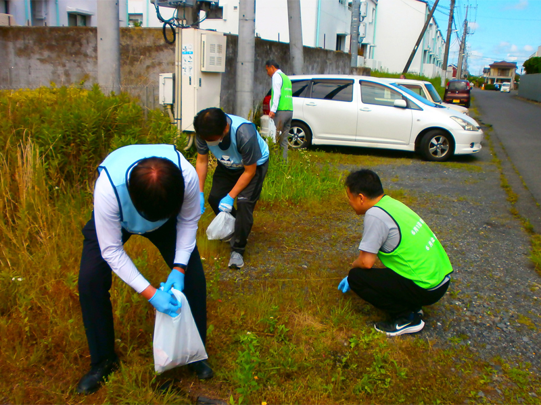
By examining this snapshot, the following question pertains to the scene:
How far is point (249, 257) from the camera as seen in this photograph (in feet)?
14.6

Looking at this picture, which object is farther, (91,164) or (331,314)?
(91,164)

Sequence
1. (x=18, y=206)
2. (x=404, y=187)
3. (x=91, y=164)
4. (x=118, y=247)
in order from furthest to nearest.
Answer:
1. (x=404, y=187)
2. (x=91, y=164)
3. (x=18, y=206)
4. (x=118, y=247)

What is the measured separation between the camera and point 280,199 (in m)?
6.16

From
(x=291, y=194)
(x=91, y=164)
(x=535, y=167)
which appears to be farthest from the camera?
(x=535, y=167)

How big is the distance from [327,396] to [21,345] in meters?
1.93

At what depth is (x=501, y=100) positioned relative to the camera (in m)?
35.2

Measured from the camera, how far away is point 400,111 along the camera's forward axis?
9.49 m

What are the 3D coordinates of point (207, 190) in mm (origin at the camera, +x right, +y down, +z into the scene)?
(-789, -149, 5949)

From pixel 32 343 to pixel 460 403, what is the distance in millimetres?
2590

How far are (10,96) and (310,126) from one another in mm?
5862

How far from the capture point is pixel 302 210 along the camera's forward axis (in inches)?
234

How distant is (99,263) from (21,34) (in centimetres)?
799

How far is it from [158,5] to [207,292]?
15.1 feet

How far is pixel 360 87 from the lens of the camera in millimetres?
9750

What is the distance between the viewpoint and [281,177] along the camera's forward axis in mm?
6621

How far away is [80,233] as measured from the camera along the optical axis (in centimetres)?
418

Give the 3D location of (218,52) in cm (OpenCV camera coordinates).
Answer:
(-77, -221, 694)

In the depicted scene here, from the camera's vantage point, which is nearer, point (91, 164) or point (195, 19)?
point (91, 164)

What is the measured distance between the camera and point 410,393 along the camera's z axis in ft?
8.75

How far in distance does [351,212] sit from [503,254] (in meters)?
1.82

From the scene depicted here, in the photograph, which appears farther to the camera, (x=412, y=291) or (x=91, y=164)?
(x=91, y=164)

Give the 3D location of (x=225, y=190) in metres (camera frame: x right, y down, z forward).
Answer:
(-0.42, -0.12, 4.36)
